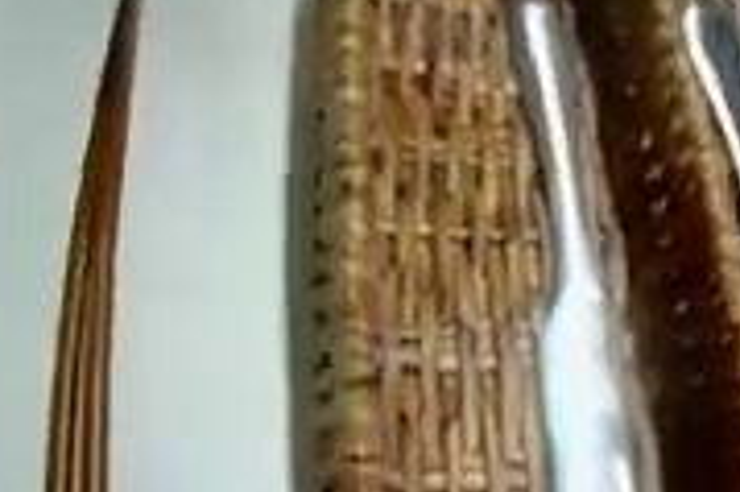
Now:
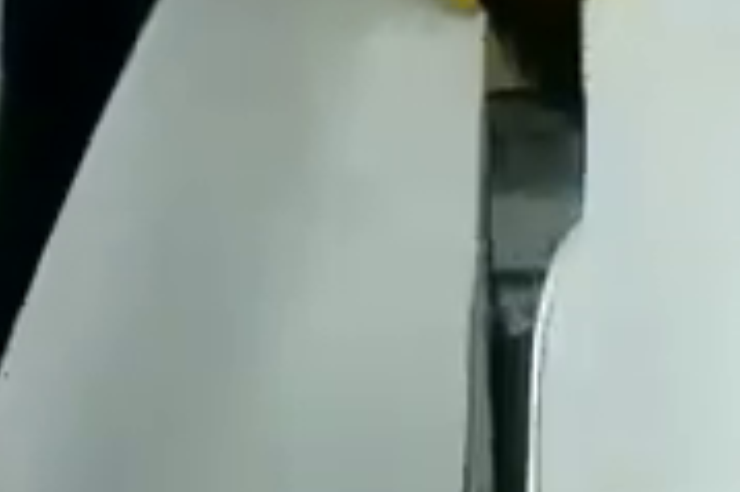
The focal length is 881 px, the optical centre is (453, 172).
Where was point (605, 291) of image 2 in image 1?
out of view
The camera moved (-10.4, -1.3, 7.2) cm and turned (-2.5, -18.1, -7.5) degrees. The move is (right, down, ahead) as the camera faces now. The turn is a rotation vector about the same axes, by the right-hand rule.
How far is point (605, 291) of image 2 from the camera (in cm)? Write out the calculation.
Match in image 1: out of view, so can't triangulate
Depth ≈ 15.0 cm
